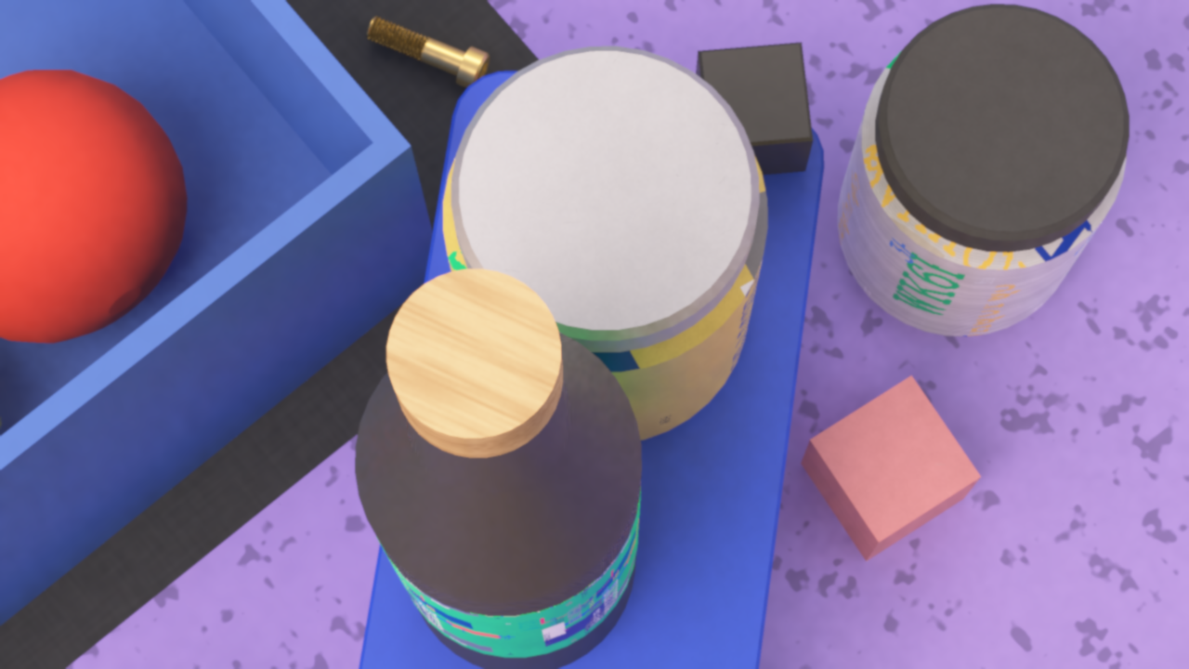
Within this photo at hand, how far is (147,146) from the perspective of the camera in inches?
27.08

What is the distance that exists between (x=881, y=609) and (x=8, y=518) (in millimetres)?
252

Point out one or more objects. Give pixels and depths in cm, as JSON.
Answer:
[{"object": "cube", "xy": [765, 100], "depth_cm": 64.5}]

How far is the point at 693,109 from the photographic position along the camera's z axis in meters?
0.56

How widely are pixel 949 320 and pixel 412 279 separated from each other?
6.27 inches

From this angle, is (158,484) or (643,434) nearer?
(643,434)

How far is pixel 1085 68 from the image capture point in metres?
0.65

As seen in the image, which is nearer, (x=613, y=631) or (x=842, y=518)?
(x=613, y=631)

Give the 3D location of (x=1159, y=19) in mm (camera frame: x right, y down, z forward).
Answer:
(176, -98, 763)

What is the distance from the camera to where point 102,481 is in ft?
2.21

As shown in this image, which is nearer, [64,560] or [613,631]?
[613,631]

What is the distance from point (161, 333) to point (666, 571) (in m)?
0.14

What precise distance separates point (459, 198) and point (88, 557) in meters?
0.23

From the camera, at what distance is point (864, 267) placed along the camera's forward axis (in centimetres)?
71.9

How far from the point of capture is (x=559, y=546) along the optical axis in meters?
0.49

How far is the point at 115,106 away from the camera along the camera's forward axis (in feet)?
2.26

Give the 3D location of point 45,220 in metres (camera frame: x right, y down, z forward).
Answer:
(-0.150, -0.031, 0.667)

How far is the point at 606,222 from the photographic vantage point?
21.74 inches
